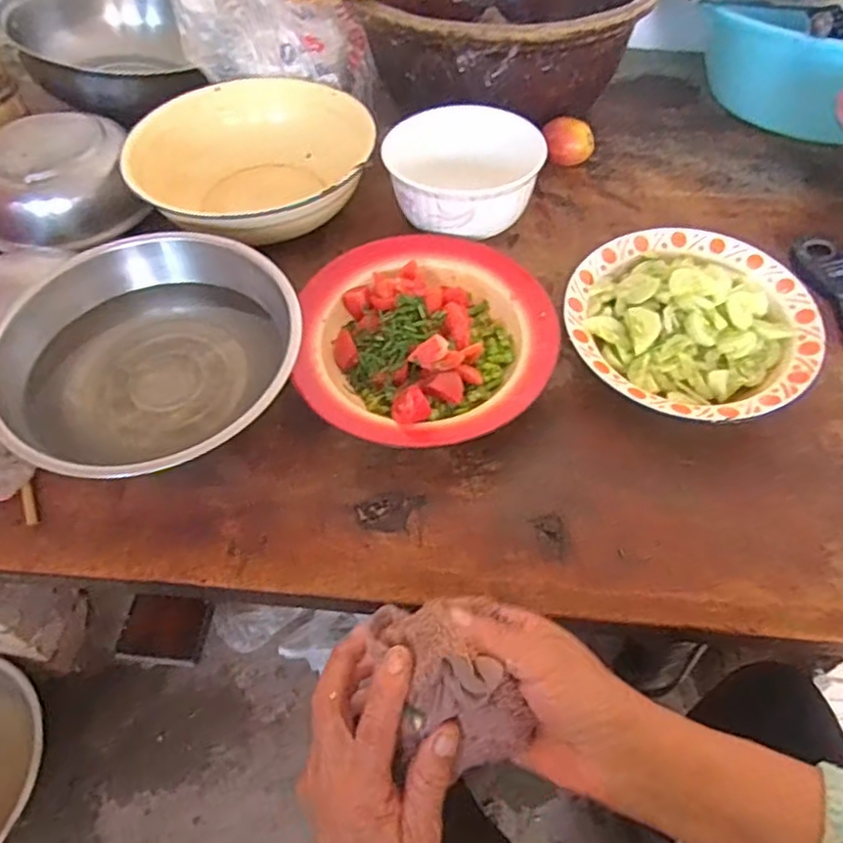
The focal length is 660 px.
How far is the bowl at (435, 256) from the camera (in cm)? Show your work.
Edges: (301, 341), (560, 340)
Physical size: about 23.7 cm
Apparent size = sqrt((560 - 301)^2 + (341 - 340)^2) = 259 px
Depth = focal length * physical size / apparent size = 660 * 23.7 / 259 = 60.4 cm
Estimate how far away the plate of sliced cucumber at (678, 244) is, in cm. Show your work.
Edges: (564, 323), (823, 323)
Physical size: about 23.5 cm
Apparent size = 823 - 564 = 259 px
Depth = focal length * physical size / apparent size = 660 * 23.5 / 259 = 59.9 cm
